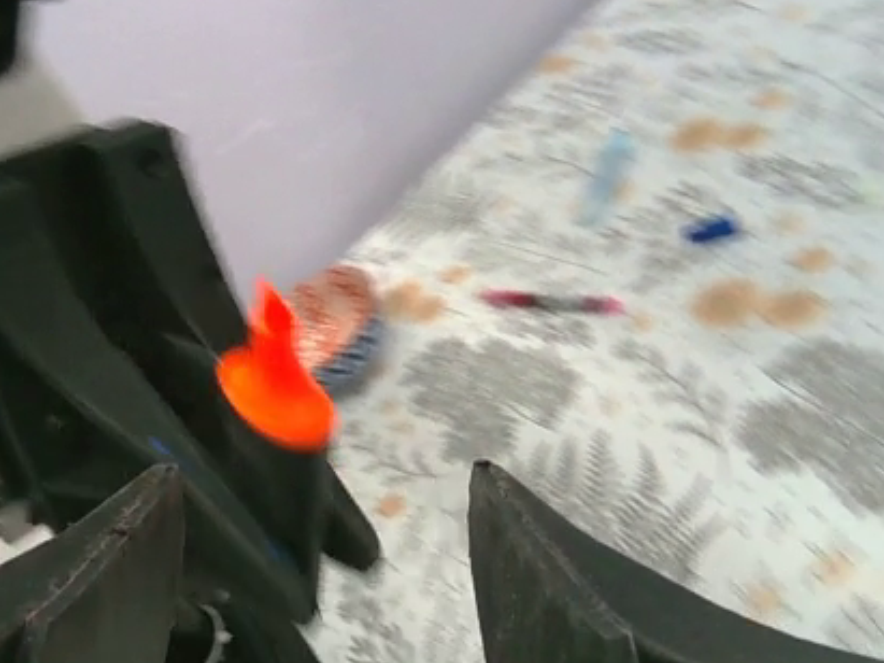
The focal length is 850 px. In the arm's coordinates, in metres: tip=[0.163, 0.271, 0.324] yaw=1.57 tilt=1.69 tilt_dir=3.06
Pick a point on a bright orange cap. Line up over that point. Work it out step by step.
Bright orange cap: at (269, 388)
Spot straight below the gripper: below the image
Offset right in the image ~ -0.005 m
Offset up in the image ~ 0.018 m
Image right, in the arm's axes = (cos(yaw), sin(yaw)) = (cos(1.57), sin(1.57)) = (0.001, 1.000)
Image up, in the arm's axes = (-sin(yaw), cos(yaw)) = (-1.000, 0.001)
Move = offset right * image right + offset up * image up = -0.005 * (0.001, 1.000) + 0.018 * (-1.000, 0.001) = (-0.018, -0.005) m
Target = tip + move = (0.163, 0.271) + (-0.018, -0.005) = (0.145, 0.266) m
Length of the move = sqrt((-0.018)**2 + (-0.005)**2) = 0.019 m
Lined up before the move (within 0.02 m)? 0.019 < 0.02, so yes
